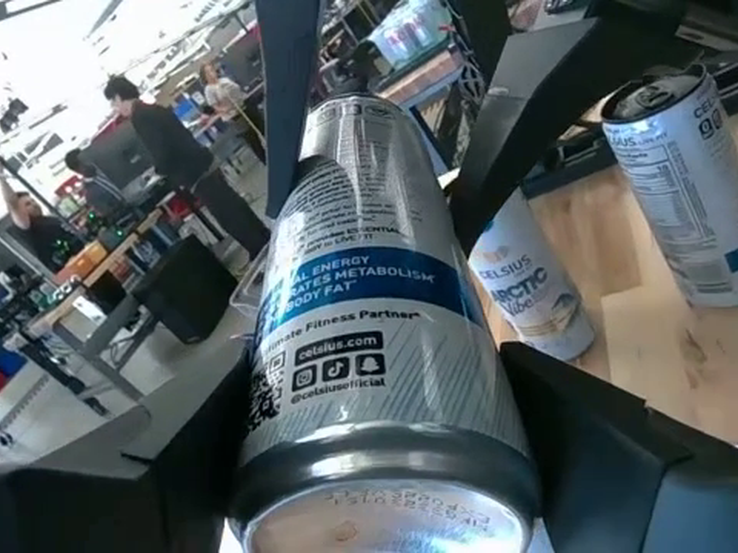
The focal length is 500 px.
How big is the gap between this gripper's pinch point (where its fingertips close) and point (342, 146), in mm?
58

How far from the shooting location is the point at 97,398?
356.1cm

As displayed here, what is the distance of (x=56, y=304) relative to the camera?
3.10 meters

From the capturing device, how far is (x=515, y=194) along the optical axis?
0.33m

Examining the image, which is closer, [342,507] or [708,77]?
[342,507]

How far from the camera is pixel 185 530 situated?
0.224 feet

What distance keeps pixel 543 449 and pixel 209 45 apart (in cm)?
527.9

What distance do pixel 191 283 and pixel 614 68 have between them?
3655 millimetres

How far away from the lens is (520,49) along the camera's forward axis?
0.15 m

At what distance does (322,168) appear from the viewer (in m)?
0.12

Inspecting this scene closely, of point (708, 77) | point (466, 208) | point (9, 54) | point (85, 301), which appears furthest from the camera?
point (9, 54)

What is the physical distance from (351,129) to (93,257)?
3773 mm

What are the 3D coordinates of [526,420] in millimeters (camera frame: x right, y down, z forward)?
(29, 27, 94)

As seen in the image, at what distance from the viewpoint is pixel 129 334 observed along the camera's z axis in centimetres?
370.5

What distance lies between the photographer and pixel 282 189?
0.14m

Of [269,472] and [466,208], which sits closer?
[269,472]

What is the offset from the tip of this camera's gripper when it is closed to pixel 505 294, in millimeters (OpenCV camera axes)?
(93, -7, 250)

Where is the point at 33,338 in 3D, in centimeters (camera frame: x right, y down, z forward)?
(-225.9, 41.9, 318.8)

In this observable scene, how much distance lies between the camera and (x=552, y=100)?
12.8 cm

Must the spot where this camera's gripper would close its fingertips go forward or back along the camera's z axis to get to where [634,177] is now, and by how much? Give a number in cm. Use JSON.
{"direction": "forward", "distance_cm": 19.9}

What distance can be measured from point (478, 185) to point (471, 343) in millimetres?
69

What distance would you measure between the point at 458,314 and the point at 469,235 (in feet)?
0.21

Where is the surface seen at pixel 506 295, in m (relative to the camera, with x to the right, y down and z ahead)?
(0.097, 0.014, 0.361)

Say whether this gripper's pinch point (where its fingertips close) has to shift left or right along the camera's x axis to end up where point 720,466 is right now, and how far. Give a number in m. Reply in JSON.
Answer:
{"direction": "right", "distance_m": 0.038}

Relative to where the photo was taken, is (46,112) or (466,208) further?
(46,112)

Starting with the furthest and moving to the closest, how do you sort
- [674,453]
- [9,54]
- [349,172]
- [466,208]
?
[9,54] > [466,208] > [349,172] > [674,453]

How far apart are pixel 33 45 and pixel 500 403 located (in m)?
5.00
